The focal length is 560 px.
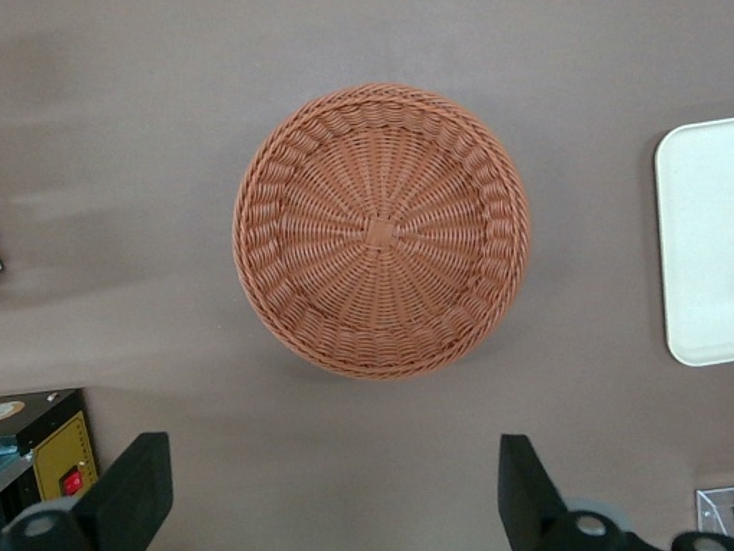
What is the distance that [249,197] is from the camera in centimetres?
54.9

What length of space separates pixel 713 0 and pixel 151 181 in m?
0.61

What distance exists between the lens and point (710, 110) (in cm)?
56.8

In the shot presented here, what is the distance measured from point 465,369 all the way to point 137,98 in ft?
1.51

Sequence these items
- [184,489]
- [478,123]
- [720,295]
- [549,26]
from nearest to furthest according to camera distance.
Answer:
[478,123]
[549,26]
[720,295]
[184,489]

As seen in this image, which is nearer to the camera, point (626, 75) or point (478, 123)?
point (478, 123)

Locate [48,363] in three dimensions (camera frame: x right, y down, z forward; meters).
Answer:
(-0.363, 0.100, 0.644)

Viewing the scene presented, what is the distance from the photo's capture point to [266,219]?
0.58 meters

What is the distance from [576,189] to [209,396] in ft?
1.54

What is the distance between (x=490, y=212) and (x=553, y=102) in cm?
13.3

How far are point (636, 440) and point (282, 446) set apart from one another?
1.350ft

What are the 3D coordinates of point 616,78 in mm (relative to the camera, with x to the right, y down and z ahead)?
(259, -205, 565)

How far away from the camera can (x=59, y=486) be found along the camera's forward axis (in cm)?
58.0

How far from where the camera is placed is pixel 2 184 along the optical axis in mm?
606

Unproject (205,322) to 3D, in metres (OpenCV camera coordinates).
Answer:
(-0.181, 0.053, 0.629)

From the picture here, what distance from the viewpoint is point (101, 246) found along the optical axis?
61.6 cm

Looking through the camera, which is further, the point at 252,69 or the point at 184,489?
the point at 184,489

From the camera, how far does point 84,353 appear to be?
0.64m

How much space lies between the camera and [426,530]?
0.67 m

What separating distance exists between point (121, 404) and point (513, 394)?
1.475ft

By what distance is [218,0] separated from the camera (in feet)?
1.85

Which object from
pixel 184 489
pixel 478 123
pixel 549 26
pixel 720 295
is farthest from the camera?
pixel 184 489

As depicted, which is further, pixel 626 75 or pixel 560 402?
pixel 560 402
